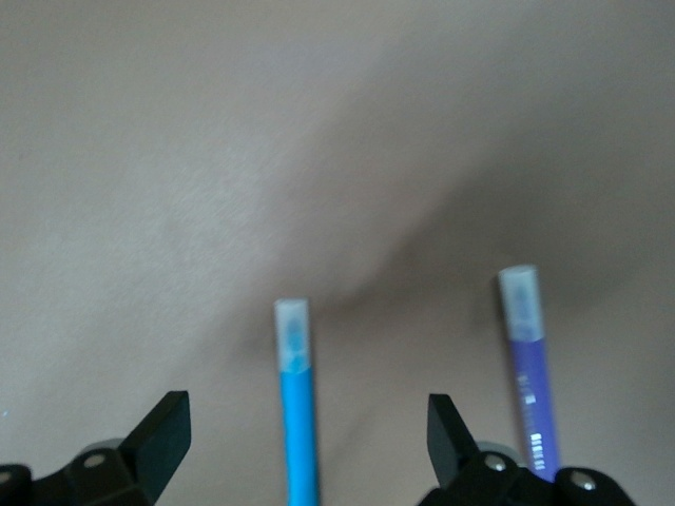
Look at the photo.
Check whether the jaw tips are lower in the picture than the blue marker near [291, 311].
Yes.
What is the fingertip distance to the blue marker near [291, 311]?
Around 5.2cm, I'd say.
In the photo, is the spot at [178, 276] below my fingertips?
No.
